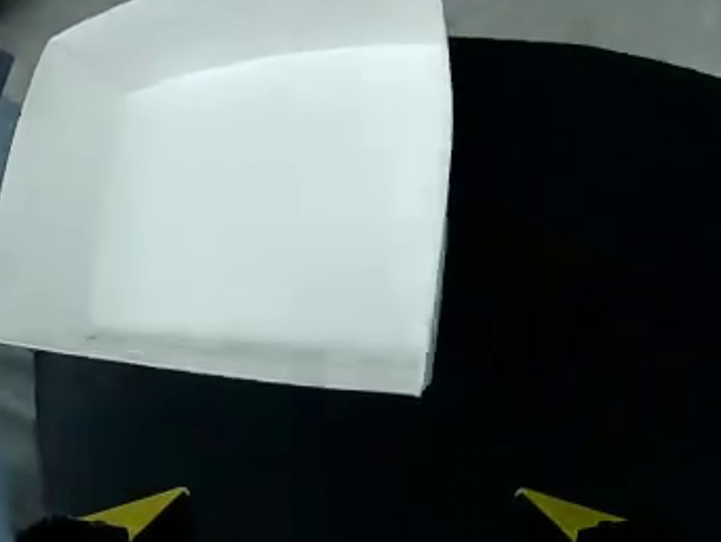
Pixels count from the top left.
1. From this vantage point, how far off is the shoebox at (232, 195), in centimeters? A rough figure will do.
41 cm
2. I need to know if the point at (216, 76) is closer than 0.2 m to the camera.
no
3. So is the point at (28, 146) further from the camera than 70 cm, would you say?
no
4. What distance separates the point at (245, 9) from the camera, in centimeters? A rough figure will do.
34 cm
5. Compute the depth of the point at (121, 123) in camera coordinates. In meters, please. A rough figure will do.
0.46 m
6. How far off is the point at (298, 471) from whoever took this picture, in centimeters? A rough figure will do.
37 cm
